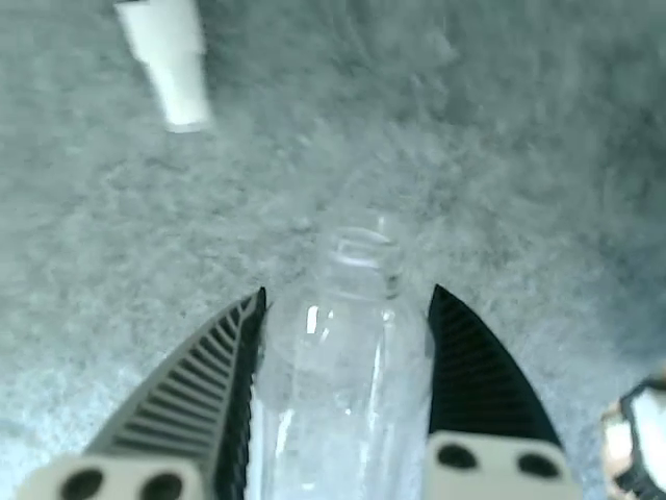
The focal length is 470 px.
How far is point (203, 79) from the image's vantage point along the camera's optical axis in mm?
171

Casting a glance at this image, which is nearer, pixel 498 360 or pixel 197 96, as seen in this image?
pixel 498 360

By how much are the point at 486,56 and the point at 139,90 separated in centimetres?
12.7

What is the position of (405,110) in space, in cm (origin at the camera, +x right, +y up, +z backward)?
(3.1, 5.1, -17.7)

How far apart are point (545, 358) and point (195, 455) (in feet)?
0.68

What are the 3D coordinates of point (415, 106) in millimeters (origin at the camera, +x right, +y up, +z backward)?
(35, 52, -177)

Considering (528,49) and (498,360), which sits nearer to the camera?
(498,360)

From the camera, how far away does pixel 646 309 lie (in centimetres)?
22.8

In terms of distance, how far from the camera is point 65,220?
0.20 metres

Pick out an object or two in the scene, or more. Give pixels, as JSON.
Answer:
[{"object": "clear bottle", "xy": [349, 343]}]

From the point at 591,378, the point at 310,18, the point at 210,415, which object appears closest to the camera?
the point at 210,415

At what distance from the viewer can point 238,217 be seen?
0.20 metres

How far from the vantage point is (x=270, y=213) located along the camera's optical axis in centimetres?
20.1

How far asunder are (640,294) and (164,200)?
0.22 metres

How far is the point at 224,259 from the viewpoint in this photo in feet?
0.69

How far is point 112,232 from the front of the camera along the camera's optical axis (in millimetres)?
204

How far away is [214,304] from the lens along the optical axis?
0.22 m

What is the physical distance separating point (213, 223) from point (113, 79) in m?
0.07
